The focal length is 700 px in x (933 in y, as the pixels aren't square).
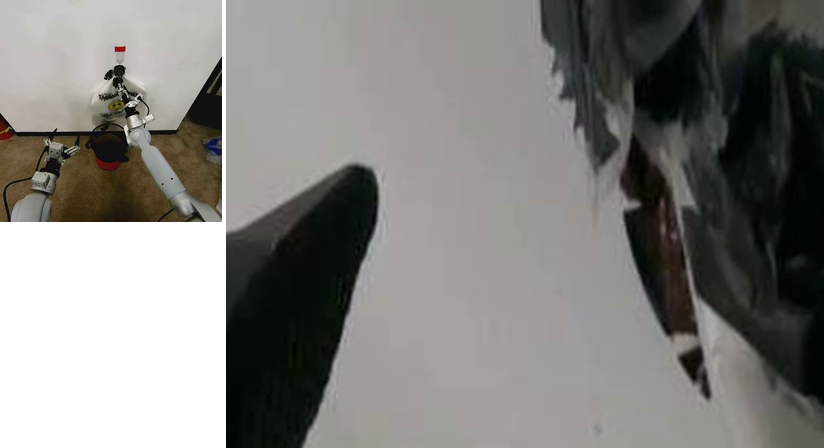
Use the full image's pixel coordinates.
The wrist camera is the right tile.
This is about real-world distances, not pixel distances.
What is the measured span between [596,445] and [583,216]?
0.067m

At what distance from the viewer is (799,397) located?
142 mm

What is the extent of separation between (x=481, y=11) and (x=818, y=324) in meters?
0.128

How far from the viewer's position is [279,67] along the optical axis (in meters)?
0.305

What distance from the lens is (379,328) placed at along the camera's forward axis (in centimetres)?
31.6

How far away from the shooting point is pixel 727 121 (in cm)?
13.6

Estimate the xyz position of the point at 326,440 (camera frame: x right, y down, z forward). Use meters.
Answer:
(-0.104, 0.086, 0.388)

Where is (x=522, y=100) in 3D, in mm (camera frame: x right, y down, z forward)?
(0, -29, 219)

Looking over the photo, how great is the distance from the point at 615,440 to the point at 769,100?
13.0cm

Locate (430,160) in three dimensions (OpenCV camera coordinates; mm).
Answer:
(-34, -18, 259)

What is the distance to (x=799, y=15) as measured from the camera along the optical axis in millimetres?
139

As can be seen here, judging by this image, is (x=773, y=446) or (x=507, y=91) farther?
(x=507, y=91)

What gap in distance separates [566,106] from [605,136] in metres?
0.055

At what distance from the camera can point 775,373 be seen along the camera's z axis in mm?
146

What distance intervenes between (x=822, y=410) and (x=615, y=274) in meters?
0.086

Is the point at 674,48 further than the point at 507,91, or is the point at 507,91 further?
the point at 507,91

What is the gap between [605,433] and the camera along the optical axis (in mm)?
243

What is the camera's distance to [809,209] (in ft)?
0.442

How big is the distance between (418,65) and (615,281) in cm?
8.9

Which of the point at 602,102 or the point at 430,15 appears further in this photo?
the point at 430,15

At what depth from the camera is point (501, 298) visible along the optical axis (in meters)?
0.256
